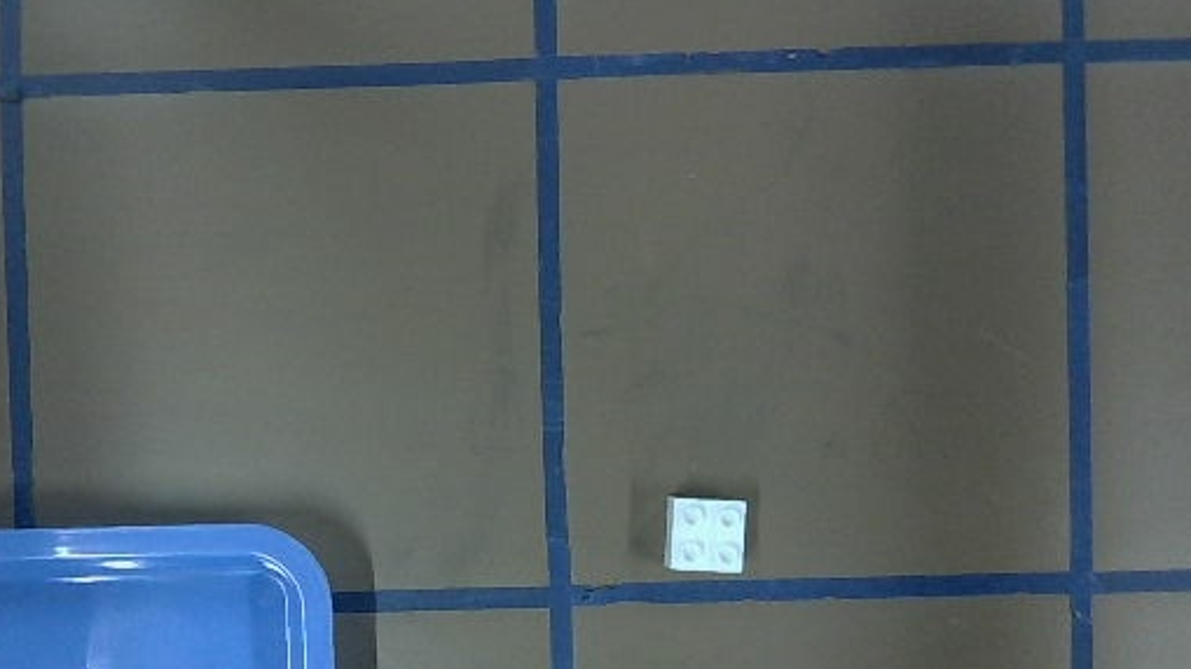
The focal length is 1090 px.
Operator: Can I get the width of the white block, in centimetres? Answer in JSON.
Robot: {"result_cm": 3.3}
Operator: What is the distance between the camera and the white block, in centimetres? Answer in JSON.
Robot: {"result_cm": 47.7}
